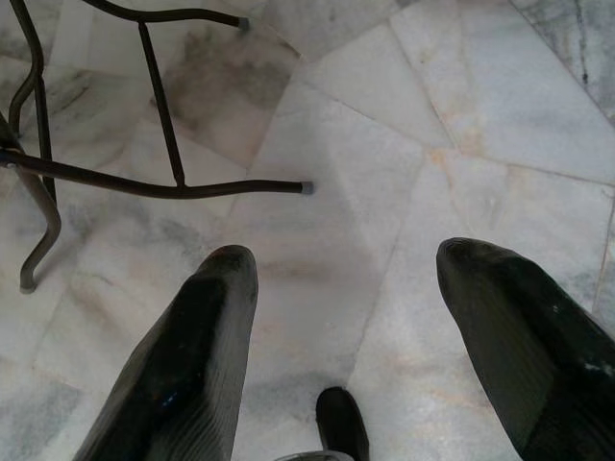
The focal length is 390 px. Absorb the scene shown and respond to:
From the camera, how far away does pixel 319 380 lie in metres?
0.654

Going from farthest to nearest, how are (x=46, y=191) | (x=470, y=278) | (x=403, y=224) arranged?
(x=403, y=224), (x=46, y=191), (x=470, y=278)

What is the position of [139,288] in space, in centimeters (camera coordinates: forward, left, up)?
(77.4, 33.7, -12.5)

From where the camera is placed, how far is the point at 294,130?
0.816 metres

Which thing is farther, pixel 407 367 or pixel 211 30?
pixel 211 30

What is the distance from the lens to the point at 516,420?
0.231ft

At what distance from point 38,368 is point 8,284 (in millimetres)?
209

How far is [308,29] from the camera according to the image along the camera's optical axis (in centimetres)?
88.4

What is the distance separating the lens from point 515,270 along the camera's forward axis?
73 mm

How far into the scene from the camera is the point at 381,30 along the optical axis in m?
0.846

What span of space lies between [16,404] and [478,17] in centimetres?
122.5

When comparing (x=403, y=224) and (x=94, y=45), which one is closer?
(x=403, y=224)

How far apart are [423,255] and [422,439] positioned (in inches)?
11.58

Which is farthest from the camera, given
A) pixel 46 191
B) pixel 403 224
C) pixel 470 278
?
pixel 403 224

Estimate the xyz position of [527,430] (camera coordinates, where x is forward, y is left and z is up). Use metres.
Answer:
(0.067, -0.038, -0.036)

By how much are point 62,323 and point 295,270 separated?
499 mm

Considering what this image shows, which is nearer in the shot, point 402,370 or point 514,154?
point 402,370

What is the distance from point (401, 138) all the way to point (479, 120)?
15.2cm

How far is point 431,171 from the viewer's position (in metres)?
0.729

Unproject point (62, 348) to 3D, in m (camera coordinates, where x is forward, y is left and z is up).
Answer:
(0.772, 0.492, -0.244)

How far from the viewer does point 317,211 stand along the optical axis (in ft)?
2.447

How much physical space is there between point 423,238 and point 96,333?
0.661 m

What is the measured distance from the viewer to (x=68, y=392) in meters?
0.742
